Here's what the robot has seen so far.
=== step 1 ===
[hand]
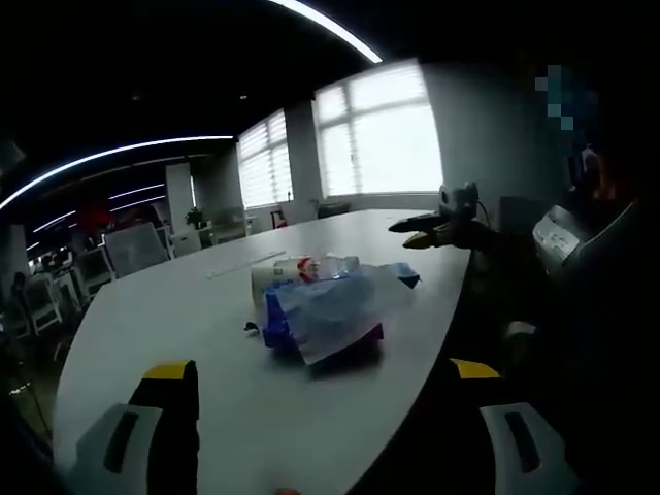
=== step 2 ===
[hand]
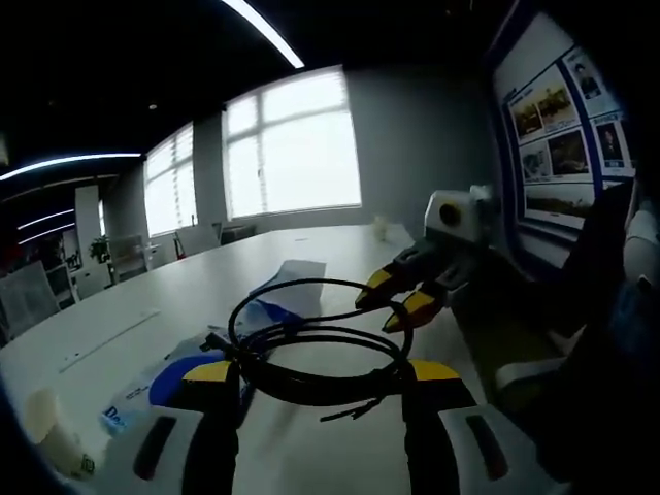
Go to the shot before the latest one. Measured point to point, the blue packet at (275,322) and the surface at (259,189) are 177 inches apart.
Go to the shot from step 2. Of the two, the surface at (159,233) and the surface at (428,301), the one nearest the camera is the surface at (428,301).
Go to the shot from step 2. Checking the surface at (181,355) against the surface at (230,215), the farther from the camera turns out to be the surface at (230,215).
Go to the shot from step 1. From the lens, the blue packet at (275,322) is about 10 inches away.
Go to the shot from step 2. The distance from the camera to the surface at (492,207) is 7 inches.
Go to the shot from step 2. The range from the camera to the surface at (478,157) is 64 inches.
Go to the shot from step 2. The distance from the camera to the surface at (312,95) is 81 inches.
